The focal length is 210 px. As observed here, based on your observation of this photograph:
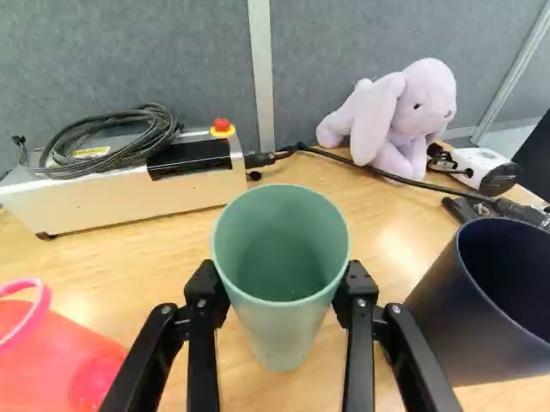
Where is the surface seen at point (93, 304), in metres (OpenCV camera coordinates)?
(-0.232, 0.110, 0.244)

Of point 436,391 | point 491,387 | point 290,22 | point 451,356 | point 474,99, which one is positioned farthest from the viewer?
point 474,99

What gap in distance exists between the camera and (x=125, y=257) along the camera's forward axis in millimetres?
290

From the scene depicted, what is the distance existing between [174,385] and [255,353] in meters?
0.090

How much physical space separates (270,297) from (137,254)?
216 mm

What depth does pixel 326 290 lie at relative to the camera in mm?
97

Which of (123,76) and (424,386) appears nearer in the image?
(424,386)

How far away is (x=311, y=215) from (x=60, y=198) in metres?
0.354

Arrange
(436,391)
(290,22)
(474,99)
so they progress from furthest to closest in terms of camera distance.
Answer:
1. (474,99)
2. (290,22)
3. (436,391)

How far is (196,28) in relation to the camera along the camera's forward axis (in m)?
0.347

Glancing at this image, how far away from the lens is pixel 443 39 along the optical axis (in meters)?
0.487

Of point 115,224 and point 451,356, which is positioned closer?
point 451,356

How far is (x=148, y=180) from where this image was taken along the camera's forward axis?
0.963ft

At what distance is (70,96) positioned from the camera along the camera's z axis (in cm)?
34.9

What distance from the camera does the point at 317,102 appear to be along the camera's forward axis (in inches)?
19.64

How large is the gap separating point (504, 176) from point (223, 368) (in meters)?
0.536

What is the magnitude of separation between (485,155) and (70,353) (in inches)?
24.97

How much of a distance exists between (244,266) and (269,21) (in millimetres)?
444

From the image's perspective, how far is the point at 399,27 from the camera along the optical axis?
17.37 inches

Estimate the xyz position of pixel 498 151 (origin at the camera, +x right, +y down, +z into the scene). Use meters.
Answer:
(0.954, -0.279, 0.882)

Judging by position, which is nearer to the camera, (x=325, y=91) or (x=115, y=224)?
(x=115, y=224)

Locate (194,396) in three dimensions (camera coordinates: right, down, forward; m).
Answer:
(-0.034, 0.070, 0.077)

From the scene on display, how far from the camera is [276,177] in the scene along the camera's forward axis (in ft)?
1.439
